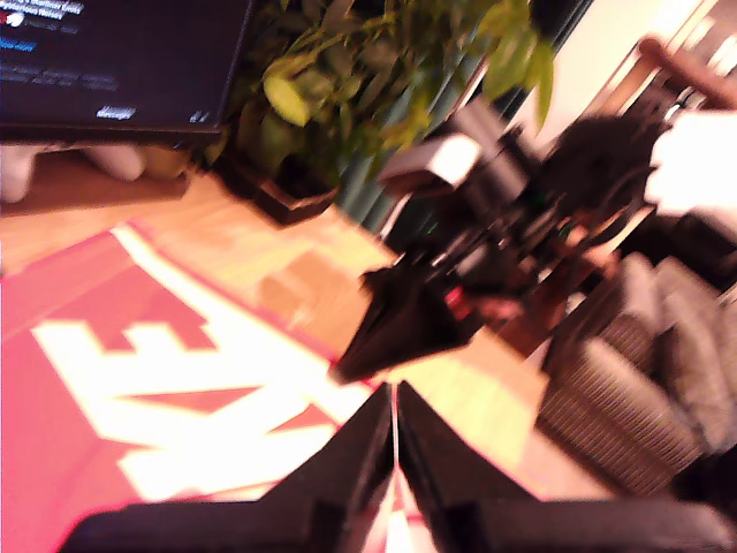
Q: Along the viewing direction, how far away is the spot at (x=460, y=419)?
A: about 556 millimeters
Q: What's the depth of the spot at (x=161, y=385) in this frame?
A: about 404 millimeters
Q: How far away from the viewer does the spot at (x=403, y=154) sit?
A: about 349 millimeters
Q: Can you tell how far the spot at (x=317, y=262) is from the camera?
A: about 649 millimeters
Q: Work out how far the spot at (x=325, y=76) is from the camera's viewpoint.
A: about 552 millimeters
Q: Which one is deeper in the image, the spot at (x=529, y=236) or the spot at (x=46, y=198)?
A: the spot at (x=46, y=198)
